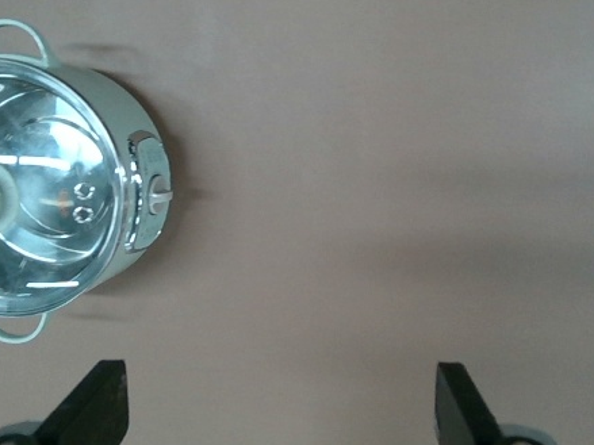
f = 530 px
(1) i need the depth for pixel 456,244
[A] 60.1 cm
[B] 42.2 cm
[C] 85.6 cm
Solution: A
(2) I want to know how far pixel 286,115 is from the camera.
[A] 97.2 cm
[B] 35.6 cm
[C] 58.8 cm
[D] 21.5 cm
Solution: C
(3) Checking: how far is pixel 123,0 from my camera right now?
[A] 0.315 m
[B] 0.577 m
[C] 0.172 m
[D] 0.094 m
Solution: B
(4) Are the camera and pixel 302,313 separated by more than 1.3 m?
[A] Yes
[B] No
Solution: B
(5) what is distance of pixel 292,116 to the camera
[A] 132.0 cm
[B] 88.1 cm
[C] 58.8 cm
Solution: C
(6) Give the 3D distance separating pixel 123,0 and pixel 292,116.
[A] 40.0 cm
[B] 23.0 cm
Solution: B
